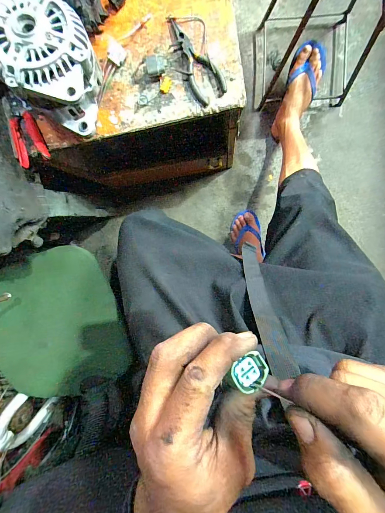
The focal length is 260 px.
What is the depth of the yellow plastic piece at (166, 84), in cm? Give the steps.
Edges: (165, 75), (165, 94)
Physical span parallel to the image plane: about 3.1 cm
Span in pixels = 94 - 75 = 19 px
Depth = focal length * physical span / span in pixels = 260 * 3.1 / 19 = 42.4 cm
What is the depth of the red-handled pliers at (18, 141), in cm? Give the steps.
Edges: (2, 98), (30, 163)
Physical span parallel to the image plane: about 12.9 cm
Span in pixels = sqrt((30 - 2)^2 + (163 - 98)^2) = 71 px
Depth = focal length * physical span / span in pixels = 260 * 12.9 / 71 = 47.2 cm
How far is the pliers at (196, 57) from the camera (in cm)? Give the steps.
Edges: (175, 18), (221, 95)
Physical span parallel to the image plane: about 14.8 cm
Span in pixels = sqrt((221 - 175)^2 + (95 - 18)^2) = 90 px
Depth = focal length * physical span / span in pixels = 260 * 14.8 / 90 = 42.8 cm
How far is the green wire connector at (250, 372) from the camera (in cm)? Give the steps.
Edges: (230, 386), (266, 363)
Physical span parallel to the image plane: about 2.8 cm
Span in pixels = sqrt((266 - 230)^2 + (386 - 363)^2) = 43 px
Depth = focal length * physical span / span in pixels = 260 * 2.8 / 43 = 16.9 cm
